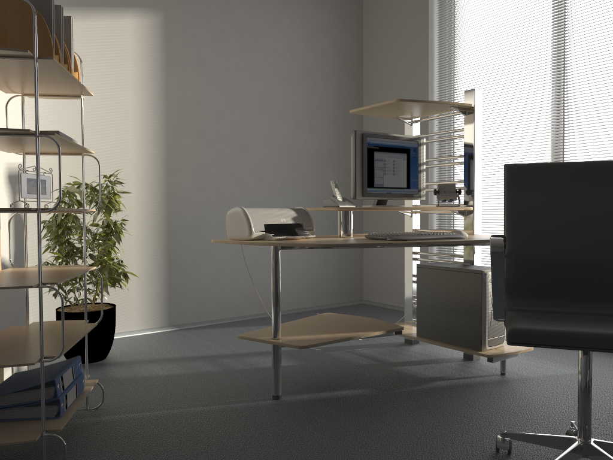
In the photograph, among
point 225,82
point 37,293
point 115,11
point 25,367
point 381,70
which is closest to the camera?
point 25,367

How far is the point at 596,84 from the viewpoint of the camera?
137 inches

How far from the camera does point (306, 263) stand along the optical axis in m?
4.68

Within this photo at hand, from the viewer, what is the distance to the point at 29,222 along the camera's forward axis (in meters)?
3.37

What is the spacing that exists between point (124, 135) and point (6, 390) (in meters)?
2.20

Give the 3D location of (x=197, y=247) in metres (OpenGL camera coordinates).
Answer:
(-0.83, -0.14, -4.06)

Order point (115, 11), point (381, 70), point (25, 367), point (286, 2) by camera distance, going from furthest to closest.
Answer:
point (381, 70)
point (286, 2)
point (115, 11)
point (25, 367)

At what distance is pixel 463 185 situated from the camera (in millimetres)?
4359

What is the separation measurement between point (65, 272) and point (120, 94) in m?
1.98

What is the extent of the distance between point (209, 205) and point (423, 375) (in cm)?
213

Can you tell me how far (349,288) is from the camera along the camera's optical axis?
196 inches

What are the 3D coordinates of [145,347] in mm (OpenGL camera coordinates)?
(-1035, -757, -3417)

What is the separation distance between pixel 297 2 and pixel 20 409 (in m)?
3.84

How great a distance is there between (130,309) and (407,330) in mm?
1938

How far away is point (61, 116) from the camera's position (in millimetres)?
3472

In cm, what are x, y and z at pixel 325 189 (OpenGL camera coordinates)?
(17, 36, -478)

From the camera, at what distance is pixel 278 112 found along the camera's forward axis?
4.47m

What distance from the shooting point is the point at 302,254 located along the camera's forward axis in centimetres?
465

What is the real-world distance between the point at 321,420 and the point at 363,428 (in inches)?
7.3

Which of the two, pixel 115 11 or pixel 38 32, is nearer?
pixel 38 32

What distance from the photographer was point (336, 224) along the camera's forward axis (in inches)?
192

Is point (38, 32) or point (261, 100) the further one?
point (261, 100)

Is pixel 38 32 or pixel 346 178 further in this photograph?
pixel 346 178
